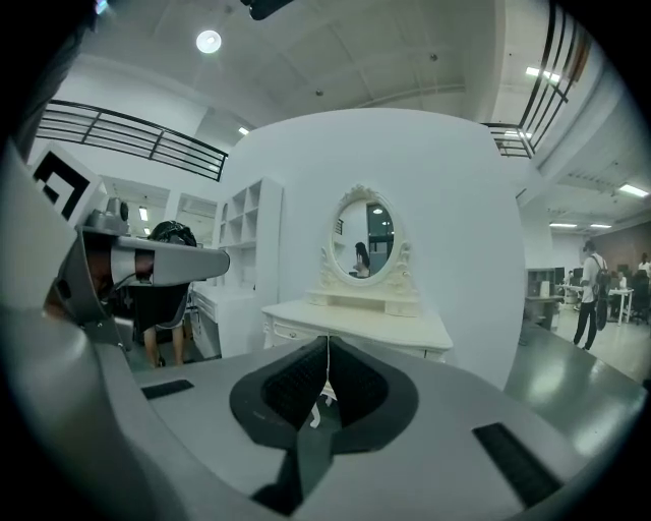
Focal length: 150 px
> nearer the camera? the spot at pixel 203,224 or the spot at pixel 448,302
That would be the spot at pixel 448,302.
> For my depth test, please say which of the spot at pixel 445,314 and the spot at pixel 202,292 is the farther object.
Probably the spot at pixel 202,292.
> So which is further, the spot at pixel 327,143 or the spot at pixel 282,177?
Farther: the spot at pixel 282,177
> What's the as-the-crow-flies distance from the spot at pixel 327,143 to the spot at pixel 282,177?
Straight line: 23.2 inches.
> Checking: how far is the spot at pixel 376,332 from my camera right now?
Somewhere near 22.1 inches.
